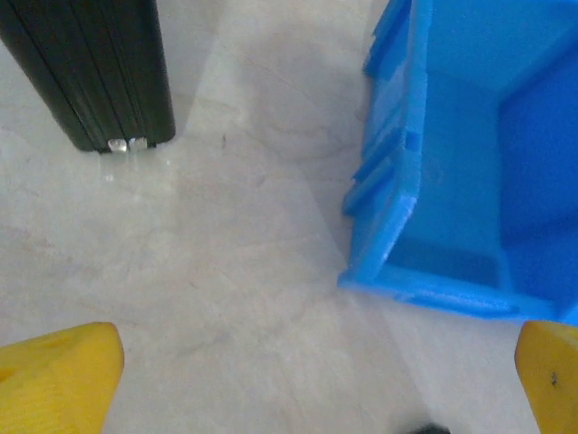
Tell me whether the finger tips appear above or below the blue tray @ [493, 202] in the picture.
below
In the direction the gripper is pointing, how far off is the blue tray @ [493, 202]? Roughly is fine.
23 cm
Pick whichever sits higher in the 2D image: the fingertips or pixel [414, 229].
pixel [414, 229]
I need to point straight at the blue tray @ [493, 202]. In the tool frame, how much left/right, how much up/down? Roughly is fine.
15 cm right, then 8 cm down
